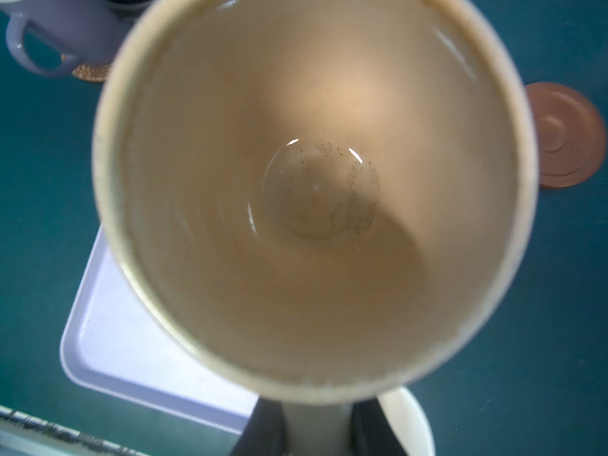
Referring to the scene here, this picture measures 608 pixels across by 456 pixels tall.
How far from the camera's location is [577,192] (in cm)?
25.7

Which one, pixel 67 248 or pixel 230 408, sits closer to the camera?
pixel 230 408

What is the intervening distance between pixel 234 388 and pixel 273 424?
228 millimetres

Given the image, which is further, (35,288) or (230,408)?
(35,288)

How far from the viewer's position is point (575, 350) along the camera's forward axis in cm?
24.4

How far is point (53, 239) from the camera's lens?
285mm

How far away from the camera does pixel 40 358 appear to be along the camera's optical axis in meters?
0.273

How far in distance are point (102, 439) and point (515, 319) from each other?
1.353ft

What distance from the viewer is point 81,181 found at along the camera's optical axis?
291 mm

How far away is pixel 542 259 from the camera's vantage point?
9.97 inches

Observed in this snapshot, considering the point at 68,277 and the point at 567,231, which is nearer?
the point at 567,231

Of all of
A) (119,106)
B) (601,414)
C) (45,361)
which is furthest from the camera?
(45,361)

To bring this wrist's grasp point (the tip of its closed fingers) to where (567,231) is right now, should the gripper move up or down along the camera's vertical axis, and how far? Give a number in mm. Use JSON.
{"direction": "up", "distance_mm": 41}

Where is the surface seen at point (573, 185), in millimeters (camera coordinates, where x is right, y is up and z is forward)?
(282, 42, 258)

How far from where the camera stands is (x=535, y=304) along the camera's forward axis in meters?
0.250

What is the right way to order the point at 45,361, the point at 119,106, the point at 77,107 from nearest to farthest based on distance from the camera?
1. the point at 119,106
2. the point at 45,361
3. the point at 77,107

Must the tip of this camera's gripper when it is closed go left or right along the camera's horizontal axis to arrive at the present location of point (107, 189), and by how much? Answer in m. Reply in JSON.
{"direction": "left", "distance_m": 0.037}

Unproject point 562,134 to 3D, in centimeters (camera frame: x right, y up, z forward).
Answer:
(27.2, 9.2, 25.6)

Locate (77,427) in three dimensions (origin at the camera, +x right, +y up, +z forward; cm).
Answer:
(-21.7, -17.9, 26.5)

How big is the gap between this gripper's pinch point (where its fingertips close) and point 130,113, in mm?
88

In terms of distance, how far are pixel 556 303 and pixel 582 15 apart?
31.4cm

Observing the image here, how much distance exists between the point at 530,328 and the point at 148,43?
1.124 feet

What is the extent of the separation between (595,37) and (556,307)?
29.4cm

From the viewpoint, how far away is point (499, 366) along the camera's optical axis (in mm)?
247

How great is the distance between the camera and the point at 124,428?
262 millimetres

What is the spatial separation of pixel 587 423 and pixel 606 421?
1.7 centimetres

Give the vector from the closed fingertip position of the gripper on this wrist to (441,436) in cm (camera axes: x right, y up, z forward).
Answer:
(12.5, -13.5, 14.7)
